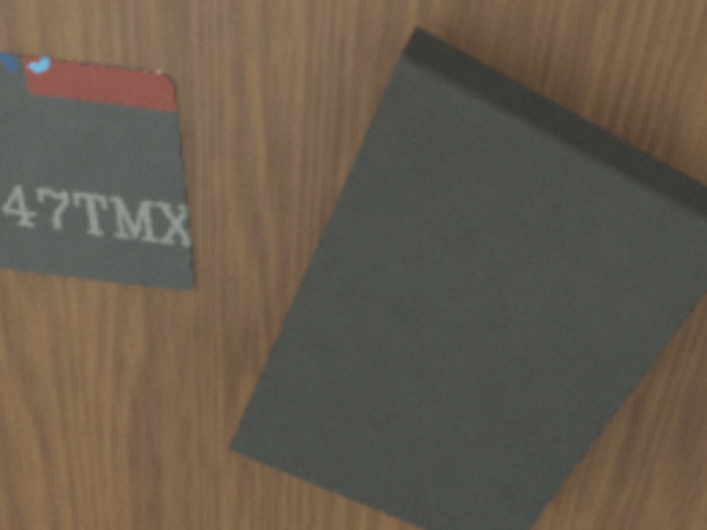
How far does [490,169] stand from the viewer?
0.606 ft

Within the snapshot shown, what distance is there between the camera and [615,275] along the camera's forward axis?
18.9 centimetres

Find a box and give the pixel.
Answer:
(479, 303)

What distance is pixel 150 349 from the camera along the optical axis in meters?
0.251

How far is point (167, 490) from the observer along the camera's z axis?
0.899 feet

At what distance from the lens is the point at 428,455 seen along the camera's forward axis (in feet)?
0.723

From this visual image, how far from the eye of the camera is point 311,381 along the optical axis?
217mm

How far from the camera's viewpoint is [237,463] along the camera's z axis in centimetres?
26.4

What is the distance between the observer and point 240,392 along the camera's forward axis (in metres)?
0.252
